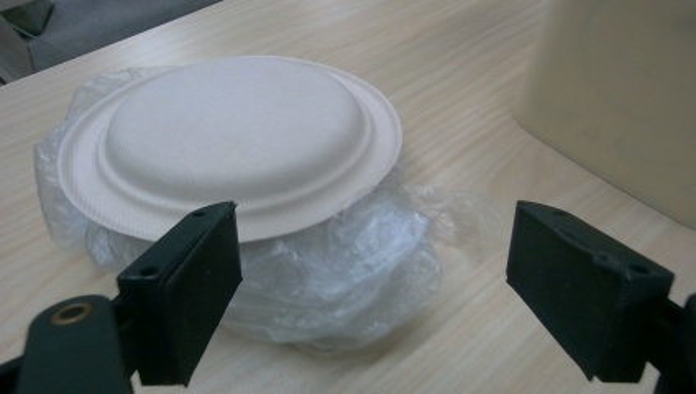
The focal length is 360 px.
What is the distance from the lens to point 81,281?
0.641 ft

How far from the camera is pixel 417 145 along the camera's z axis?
0.23 m

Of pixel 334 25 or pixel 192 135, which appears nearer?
pixel 192 135

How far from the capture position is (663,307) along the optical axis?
0.06m

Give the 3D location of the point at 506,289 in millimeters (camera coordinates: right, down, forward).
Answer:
(79, 46, 177)

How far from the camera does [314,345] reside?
163 millimetres

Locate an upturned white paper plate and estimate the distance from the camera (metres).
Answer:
[230,140], 0.167 metres

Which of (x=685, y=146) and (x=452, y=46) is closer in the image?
(x=685, y=146)

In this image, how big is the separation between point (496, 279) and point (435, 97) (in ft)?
0.46

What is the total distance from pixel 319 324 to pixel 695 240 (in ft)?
0.65

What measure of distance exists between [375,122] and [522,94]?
0.340 feet

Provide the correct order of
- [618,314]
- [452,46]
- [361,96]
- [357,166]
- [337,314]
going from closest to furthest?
[618,314], [337,314], [357,166], [361,96], [452,46]

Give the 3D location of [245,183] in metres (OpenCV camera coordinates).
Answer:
(-0.044, -0.006, 0.154)

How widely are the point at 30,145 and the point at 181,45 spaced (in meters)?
0.15

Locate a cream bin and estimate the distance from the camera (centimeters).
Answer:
(616, 91), 17.6 centimeters

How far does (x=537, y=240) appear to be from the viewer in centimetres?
8.5

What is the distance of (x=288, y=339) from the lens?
155 millimetres

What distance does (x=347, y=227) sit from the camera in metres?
0.16

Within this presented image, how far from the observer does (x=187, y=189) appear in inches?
6.01
